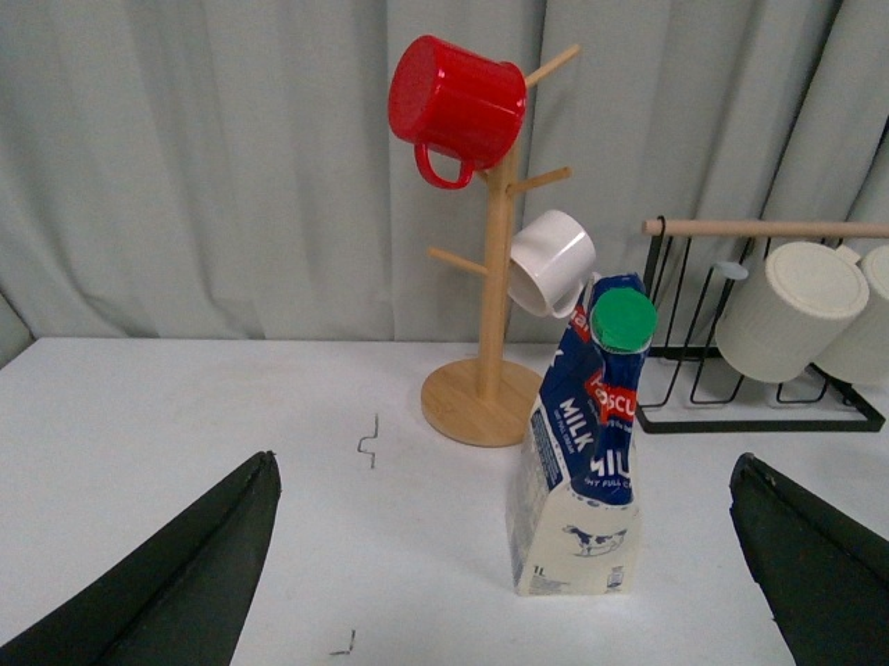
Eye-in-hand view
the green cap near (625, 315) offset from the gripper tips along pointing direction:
16.2 cm
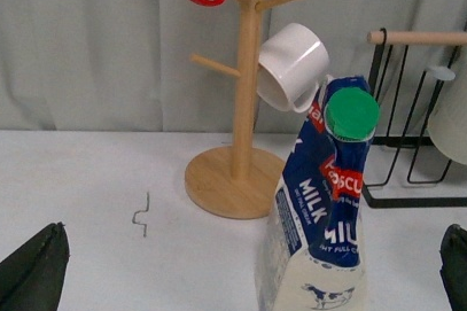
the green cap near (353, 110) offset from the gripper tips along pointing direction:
16.1 cm
